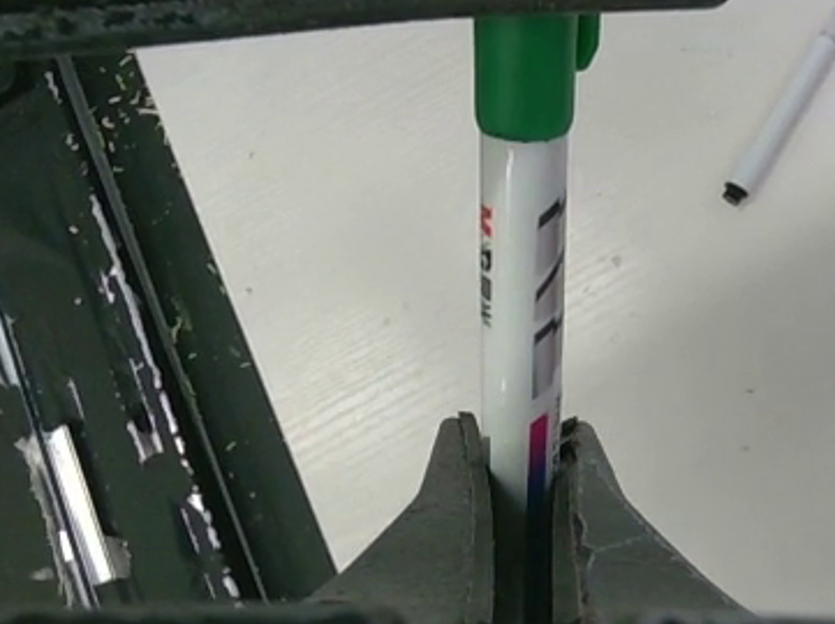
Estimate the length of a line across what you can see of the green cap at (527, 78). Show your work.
True size ~ 1.1 cm
Edges: (475, 78), (574, 78)
Apparent size = 574 - 475 = 99 px
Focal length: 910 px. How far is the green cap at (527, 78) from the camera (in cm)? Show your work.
Distance = focal length * true size / apparent size = 910 * 1.1 / 99 = 10.1 cm
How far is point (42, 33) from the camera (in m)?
0.069
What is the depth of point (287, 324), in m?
0.372
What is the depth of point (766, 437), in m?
0.323
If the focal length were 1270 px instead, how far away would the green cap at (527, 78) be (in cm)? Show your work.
Distance = focal length * true size / apparent size = 1270 * 1.1 / 99 = 14.1 cm
